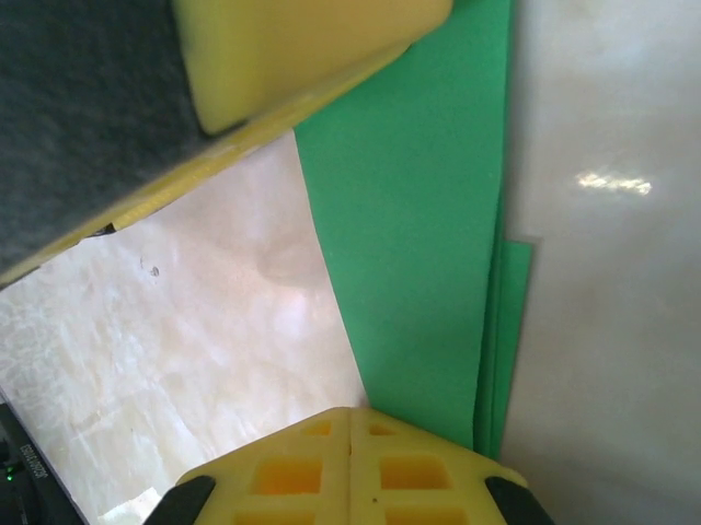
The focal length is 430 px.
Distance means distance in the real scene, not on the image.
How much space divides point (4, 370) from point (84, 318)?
8.14 inches

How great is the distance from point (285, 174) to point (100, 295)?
0.13 m

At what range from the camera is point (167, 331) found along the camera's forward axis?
149 mm

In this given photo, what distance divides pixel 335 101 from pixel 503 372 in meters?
0.06

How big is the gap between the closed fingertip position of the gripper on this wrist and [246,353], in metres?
0.04

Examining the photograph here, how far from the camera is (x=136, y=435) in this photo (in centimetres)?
18.1

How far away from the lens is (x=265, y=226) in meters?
0.11

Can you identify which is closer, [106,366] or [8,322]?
[106,366]

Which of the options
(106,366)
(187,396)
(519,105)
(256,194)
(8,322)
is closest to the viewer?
(519,105)

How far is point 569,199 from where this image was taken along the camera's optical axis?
0.205 feet

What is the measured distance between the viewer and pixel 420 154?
72 millimetres

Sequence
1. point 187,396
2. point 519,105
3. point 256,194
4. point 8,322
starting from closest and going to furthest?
point 519,105 → point 256,194 → point 187,396 → point 8,322

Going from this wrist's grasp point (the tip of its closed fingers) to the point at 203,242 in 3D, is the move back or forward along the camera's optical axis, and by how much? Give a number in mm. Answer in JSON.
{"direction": "forward", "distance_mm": 32}

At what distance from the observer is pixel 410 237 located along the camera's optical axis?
0.250ft

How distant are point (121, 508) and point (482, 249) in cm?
22.6

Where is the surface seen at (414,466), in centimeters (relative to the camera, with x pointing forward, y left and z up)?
(7.0, -1.0, -3.3)

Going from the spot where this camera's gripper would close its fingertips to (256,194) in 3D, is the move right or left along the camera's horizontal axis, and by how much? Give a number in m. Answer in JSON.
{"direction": "left", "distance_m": 0.024}

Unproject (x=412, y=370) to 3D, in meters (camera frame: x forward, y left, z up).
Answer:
(0.080, -0.011, -0.019)

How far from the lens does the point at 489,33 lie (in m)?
0.06

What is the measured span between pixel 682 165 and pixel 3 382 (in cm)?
44.7

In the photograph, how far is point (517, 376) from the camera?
0.07 metres

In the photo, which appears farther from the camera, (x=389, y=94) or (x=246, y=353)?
(x=246, y=353)

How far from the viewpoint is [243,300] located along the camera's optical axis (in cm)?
11.7

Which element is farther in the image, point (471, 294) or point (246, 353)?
point (246, 353)

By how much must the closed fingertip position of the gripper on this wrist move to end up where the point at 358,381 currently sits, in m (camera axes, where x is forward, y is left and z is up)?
(0.001, -0.001, 0.010)

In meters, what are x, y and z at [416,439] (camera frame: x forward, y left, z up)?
(0.075, -0.011, -0.030)
